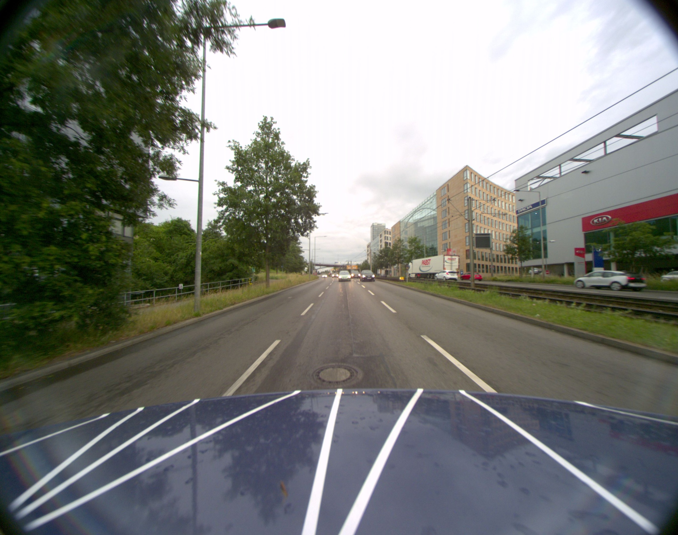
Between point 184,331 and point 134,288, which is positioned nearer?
point 134,288

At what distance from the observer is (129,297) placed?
221 inches

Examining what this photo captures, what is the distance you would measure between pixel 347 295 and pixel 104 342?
1185 centimetres

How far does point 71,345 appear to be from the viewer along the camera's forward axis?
218 inches

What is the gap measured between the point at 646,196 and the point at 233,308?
43347 mm

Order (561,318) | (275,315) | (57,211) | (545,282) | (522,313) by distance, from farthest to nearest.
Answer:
1. (545,282)
2. (275,315)
3. (522,313)
4. (561,318)
5. (57,211)

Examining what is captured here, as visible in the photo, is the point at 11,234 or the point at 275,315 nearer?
the point at 11,234

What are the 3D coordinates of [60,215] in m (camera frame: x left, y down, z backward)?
(5.45, -1.06, -4.64)

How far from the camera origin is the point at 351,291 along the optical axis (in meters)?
17.4

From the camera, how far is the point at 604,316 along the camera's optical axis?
732cm

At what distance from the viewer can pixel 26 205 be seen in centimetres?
364

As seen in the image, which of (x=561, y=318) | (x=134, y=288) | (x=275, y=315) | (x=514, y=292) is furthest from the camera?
(x=514, y=292)

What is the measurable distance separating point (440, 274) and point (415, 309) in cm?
2613

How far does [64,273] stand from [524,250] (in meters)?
41.1

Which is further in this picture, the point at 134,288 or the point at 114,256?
the point at 134,288

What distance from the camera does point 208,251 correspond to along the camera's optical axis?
2976 centimetres

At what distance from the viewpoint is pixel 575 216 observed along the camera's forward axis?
34.5m

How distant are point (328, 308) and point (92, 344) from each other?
7.26 metres

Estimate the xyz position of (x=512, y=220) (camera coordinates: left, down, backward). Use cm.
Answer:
(-5599, -1603, -7756)

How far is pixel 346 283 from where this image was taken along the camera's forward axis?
27350 millimetres

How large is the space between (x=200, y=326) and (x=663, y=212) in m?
43.1

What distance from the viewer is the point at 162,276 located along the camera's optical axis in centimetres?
3030

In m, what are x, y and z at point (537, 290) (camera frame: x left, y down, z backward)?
(-12.97, 1.36, -15.69)
